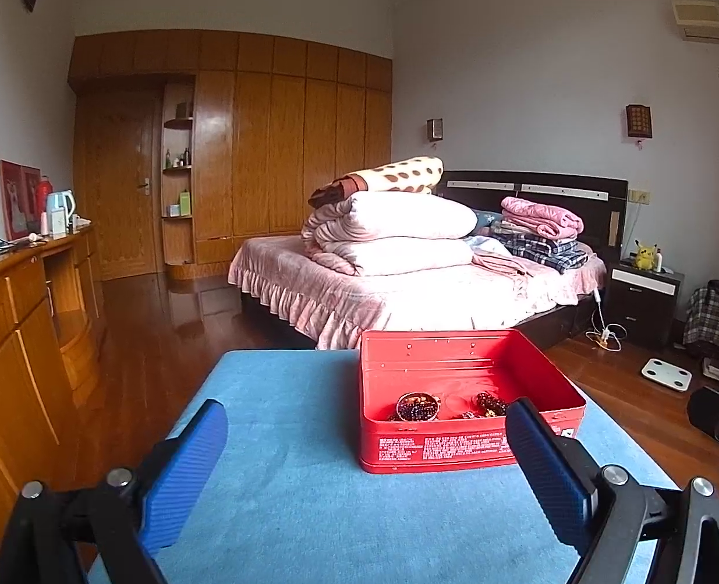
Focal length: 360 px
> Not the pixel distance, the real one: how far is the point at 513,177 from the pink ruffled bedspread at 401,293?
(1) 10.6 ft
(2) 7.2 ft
2
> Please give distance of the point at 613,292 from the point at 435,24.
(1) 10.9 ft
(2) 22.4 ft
1
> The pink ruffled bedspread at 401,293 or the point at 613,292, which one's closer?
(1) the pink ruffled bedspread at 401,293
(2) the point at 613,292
1
